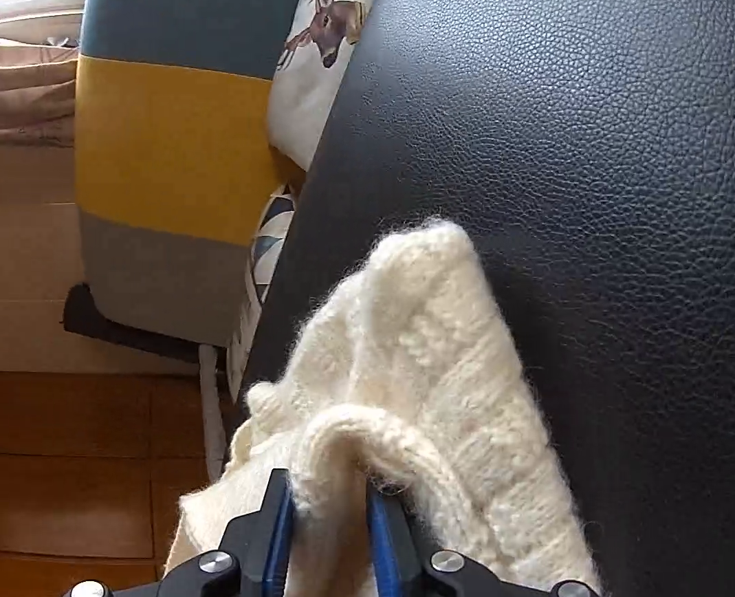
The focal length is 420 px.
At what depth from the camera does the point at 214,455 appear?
928 millimetres

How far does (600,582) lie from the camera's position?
69 millimetres

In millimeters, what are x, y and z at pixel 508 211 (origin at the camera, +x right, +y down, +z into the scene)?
(40, -26, 115)

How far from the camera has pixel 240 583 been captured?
6.7 cm

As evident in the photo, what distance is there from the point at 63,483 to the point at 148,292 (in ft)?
2.730

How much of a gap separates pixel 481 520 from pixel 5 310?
165.1cm

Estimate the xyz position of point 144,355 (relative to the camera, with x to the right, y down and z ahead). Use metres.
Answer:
(-0.888, 0.208, 1.519)

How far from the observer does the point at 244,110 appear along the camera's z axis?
72.3 centimetres

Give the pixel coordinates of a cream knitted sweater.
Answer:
[443,408]

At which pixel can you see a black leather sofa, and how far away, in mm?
(648, 160), 74 mm

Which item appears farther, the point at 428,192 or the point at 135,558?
the point at 135,558

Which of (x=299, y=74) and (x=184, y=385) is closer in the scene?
(x=299, y=74)

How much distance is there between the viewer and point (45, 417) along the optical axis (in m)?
1.252

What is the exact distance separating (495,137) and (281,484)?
119 mm

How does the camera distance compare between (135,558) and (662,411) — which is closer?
(662,411)

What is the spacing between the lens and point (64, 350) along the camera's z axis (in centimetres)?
134.4

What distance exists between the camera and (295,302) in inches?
11.54

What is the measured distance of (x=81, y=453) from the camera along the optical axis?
1.227 metres

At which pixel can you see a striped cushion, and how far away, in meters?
[180, 126], 0.722 meters

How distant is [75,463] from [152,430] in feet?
1.117
